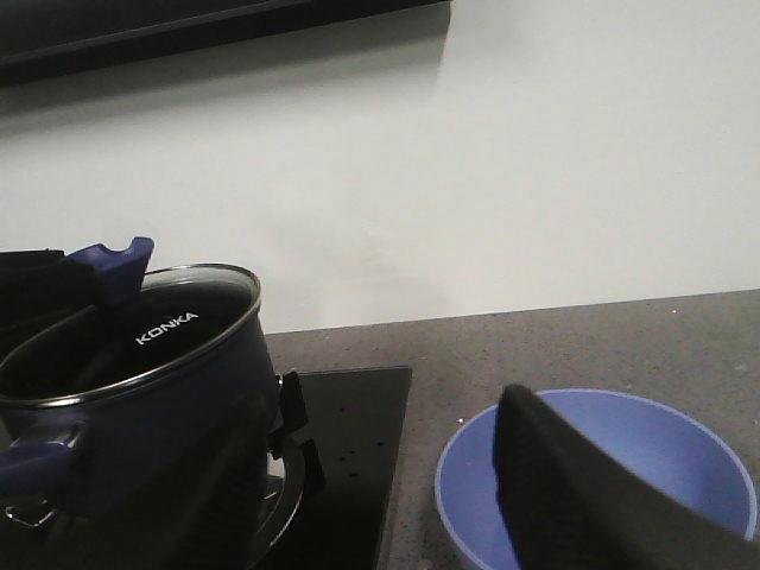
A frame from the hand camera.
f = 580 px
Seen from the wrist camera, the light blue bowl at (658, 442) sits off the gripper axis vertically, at 14 cm down.
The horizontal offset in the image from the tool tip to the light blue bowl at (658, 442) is 16 cm to the right.
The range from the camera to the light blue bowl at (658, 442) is 33 cm.
